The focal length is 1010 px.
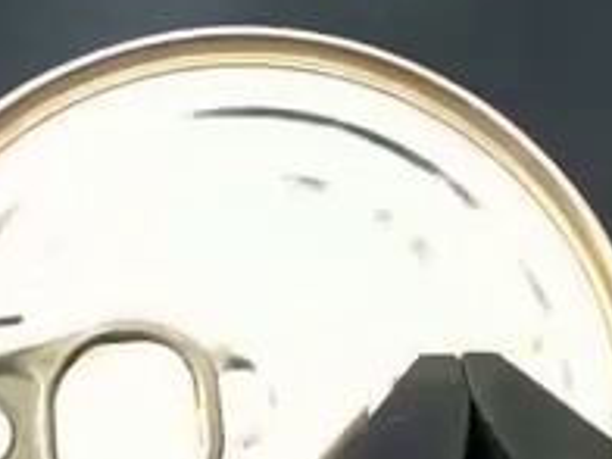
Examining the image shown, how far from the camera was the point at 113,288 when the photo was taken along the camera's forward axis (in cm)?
12.1

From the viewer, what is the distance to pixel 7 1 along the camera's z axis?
5.37 inches

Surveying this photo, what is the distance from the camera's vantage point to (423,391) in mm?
93

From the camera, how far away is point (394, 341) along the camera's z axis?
0.12 metres

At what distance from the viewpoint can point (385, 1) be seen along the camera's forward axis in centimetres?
14.1

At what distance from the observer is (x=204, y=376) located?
11.9 cm

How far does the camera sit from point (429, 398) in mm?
92

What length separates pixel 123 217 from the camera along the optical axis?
122 mm
